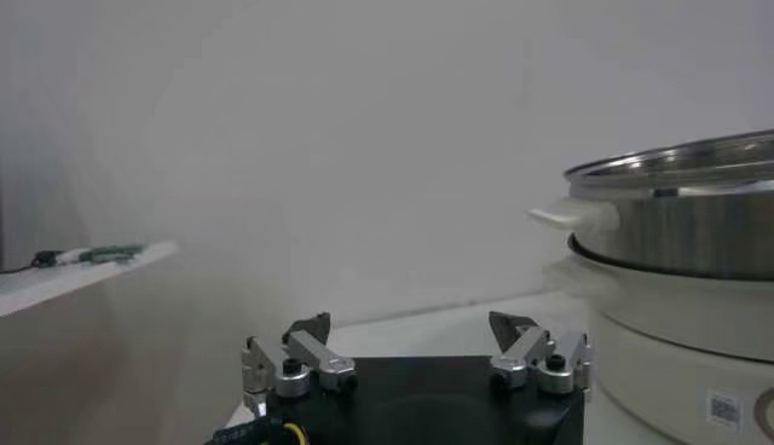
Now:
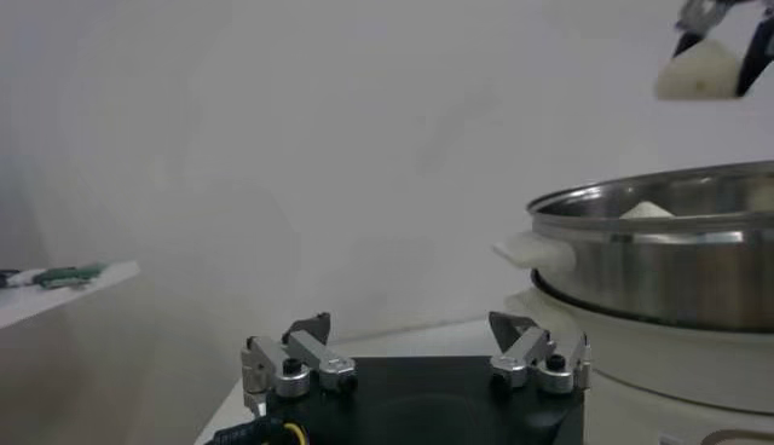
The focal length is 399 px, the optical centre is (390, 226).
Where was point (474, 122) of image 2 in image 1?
[503, 99]
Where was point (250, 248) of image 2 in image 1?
[281, 229]
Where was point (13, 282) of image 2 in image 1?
[61, 260]
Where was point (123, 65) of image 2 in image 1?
[158, 52]
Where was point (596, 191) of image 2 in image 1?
[638, 160]
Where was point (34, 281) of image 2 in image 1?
[81, 258]
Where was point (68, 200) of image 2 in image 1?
[108, 184]
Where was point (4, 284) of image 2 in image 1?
[52, 263]
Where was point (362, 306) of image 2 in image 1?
[391, 286]
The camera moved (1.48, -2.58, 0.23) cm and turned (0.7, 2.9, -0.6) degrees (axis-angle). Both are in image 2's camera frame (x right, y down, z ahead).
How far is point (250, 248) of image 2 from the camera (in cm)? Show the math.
In image 1: (281, 229)
Lens distortion: small
Without the rotation = (281, 229) rotated by (-0.7, -2.9, 0.6) degrees = (259, 233)
Parallax in y = 233 - 248 = -15 px
Pixels from centre = 233 - 226 = 7 px
Depth = (focal length * move down - pixels from centre * move ahead) / parallax = (399 * (-2.58) - 7 * 0.23) / (-15) = (-1029.42 - 1.61) / (-15) = -1031.03 / (-15) = 68.7 cm
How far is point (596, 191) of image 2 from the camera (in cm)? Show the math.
In image 1: (638, 160)
Lens distortion: small
Without the rotation = (638, 160) rotated by (-0.7, -2.9, 0.6) degrees = (611, 169)
Parallax in y = 169 - 191 = -22 px
Pixels from centre = 169 - 226 = -57 px
Depth = (focal length * move down - pixels from centre * move ahead) / parallax = (399 * (-2.58) - (-57) * 0.23) / (-22) = (-1029.42 - (-13.11)) / (-22) = -1016.31 / (-22) = 46.2 cm
